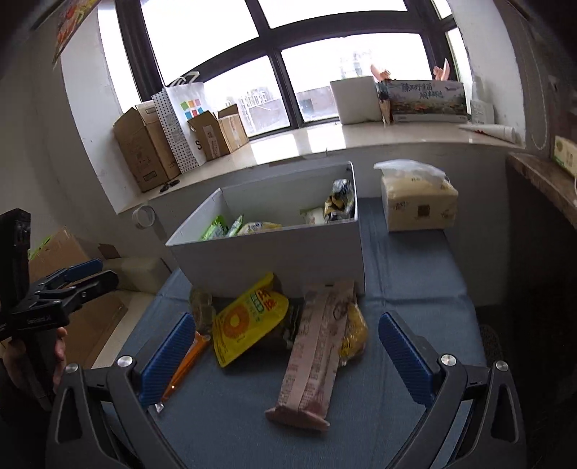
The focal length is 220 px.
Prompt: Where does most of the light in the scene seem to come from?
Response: Most of it seems to be daylight coming through the large window at the back.

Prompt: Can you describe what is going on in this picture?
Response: A gripper with blue-padded jaws is held over a blue-covered table where several packets lie in front of an open grey box with more packets inside. Behind the table, a ledge under a large window holds cardboard boxes, a patterned bag and other items. At the left edge, a hand is visible near another dark device.

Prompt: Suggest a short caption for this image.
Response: Gripper facing packets and a grey box

Prompt: From the camera, how far is the point at column 356, row 255?
Response: ~24.5 cm

